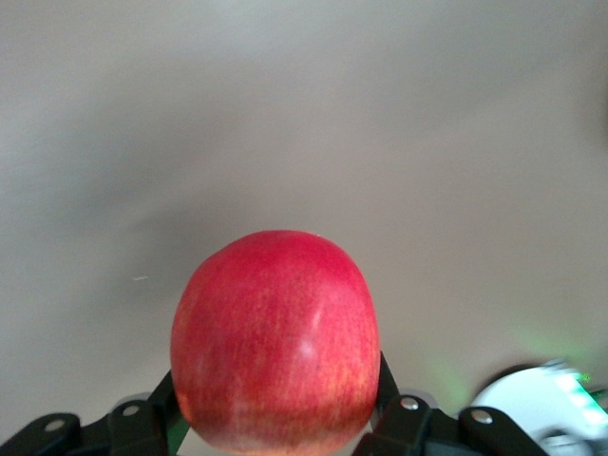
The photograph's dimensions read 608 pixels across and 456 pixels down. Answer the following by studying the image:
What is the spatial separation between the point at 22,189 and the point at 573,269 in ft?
2.017

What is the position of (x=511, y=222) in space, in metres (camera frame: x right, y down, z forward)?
(0.234, -0.008, 0.417)

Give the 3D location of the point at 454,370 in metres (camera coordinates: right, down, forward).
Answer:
(0.216, 0.205, 0.532)

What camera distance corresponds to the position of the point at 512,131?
1.185ft

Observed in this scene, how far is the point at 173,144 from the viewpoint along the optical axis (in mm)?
309

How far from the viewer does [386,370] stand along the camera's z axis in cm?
13.4

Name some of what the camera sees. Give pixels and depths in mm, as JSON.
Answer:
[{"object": "round red fruit", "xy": [275, 342], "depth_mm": 105}]

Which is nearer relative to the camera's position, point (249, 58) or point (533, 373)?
point (249, 58)

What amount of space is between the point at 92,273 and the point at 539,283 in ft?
1.722

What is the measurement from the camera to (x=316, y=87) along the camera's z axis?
1.009 ft

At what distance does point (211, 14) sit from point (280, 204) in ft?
0.543

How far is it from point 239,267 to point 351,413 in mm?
56

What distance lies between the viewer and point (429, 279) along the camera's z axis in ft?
1.431

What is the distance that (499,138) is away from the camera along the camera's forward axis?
362 millimetres

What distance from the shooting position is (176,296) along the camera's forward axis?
0.382 meters

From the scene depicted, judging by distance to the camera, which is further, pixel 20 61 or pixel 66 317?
pixel 66 317

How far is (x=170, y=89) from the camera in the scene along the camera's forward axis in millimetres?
288

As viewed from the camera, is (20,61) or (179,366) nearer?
(179,366)
